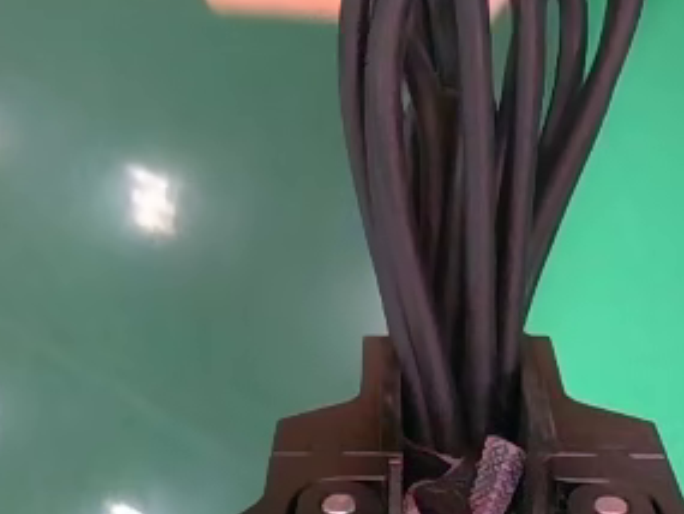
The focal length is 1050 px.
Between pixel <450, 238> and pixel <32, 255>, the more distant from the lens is pixel <32, 255>.
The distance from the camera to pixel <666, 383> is 37.0 centimeters.
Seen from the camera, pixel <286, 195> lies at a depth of 48.4 centimeters.
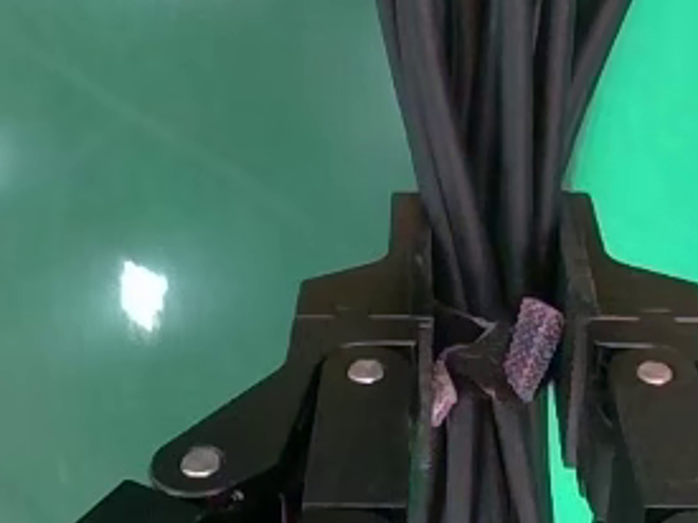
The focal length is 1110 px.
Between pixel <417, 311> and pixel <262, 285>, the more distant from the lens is pixel <262, 285>.
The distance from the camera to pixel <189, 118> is 57.9 centimeters.
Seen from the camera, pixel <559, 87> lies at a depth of 14.6 centimeters.
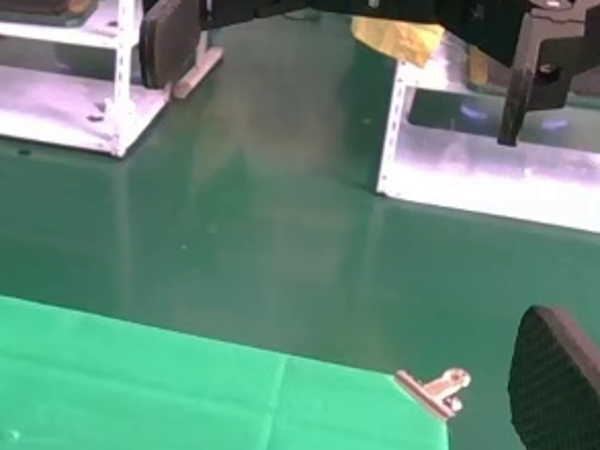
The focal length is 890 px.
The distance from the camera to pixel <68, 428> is 76.2 centimeters.
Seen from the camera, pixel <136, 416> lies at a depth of 78.9 centimeters.
